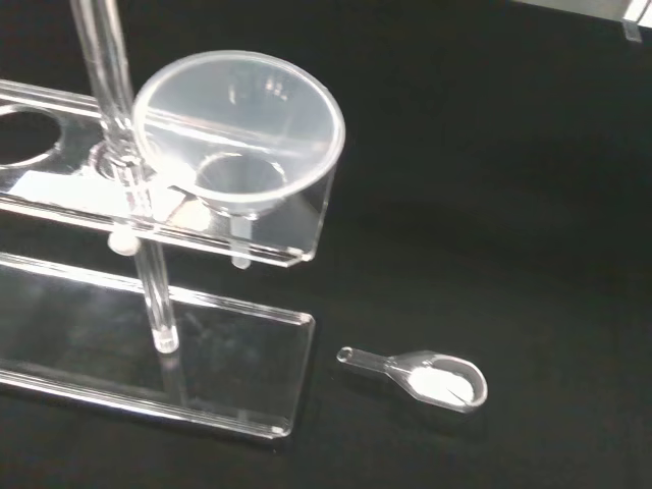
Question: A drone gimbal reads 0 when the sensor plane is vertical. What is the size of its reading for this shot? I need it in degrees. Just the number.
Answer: 51

